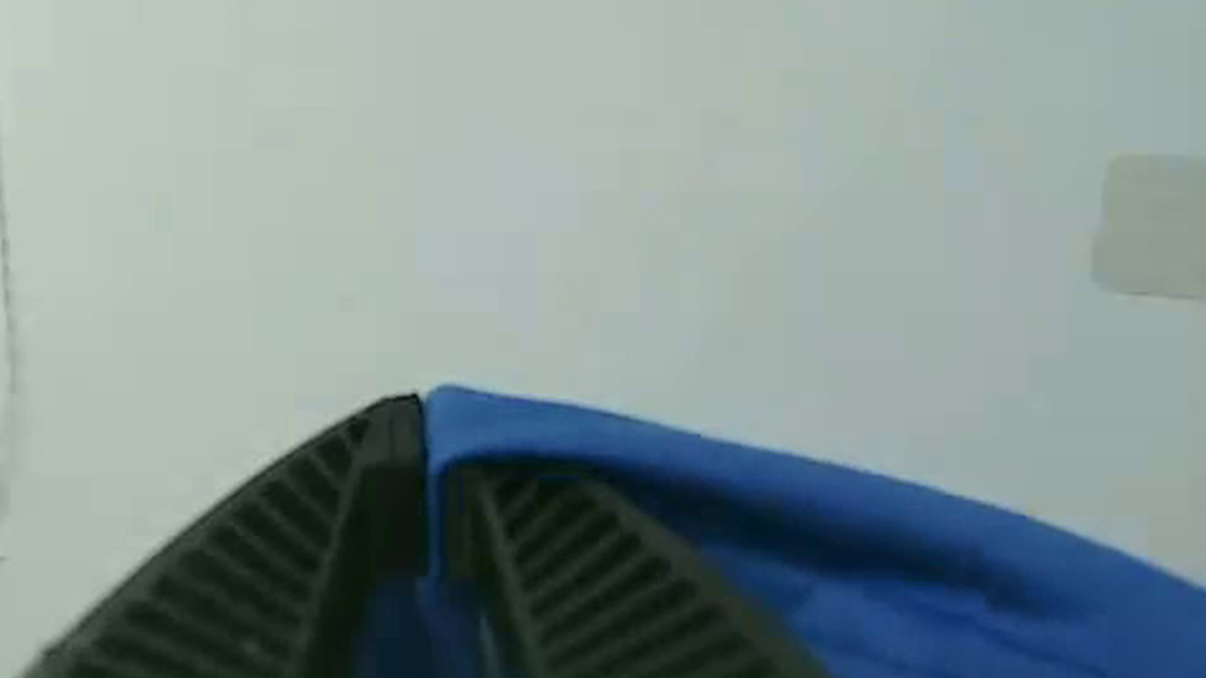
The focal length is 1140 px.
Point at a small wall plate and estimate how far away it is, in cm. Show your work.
Pixel: (1171, 227)
Endpoints: (1161, 297), (1181, 156)
Size in pixels = sqrt((1181 - 1161)^2 + (297 - 156)^2) = 142 px
Actual size: about 6.3 cm
Depth = focal length * actual size / size in pixels = 1140 * 6.3 / 142 = 50.6 cm
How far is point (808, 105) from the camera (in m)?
0.523
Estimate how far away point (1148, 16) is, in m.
0.501
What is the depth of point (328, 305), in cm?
56.0
